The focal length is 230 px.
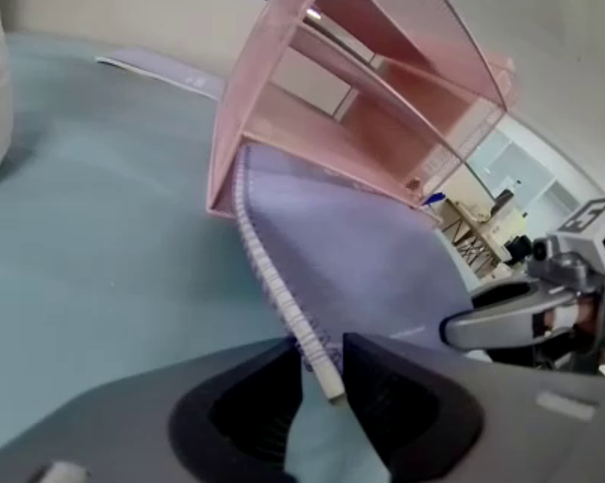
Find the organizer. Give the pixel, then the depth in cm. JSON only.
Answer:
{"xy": [346, 94], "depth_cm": 42.9}

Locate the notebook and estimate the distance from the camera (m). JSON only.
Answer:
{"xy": [354, 253], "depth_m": 0.157}

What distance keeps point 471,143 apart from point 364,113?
235mm

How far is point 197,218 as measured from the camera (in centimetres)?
18.2

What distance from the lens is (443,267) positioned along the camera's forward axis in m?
0.17

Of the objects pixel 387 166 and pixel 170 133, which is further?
pixel 387 166

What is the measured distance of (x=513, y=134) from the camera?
3211mm

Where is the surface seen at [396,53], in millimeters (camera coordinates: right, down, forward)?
(146, -294, 271)

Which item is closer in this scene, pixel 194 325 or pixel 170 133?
pixel 194 325

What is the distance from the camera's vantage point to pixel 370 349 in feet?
0.27

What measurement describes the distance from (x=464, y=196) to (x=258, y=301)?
203.8 cm

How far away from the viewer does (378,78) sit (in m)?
0.13

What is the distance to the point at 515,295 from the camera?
0.16 m

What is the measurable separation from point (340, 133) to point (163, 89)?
0.31 m

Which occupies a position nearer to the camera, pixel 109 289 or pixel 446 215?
pixel 109 289

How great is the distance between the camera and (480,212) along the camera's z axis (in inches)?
71.23

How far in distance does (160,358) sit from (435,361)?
0.428 ft

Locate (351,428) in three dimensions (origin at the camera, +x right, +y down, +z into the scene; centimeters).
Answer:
(3.3, 13.0, 13.2)

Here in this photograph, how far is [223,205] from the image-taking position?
0.20 meters

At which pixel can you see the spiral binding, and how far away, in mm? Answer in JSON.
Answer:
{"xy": [282, 304], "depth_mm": 106}
